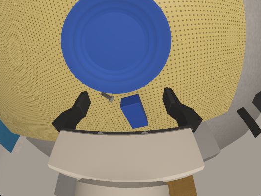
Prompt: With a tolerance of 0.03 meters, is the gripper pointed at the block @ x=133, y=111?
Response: No.

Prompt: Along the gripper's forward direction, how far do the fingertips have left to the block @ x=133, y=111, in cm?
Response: 3.4 centimeters.

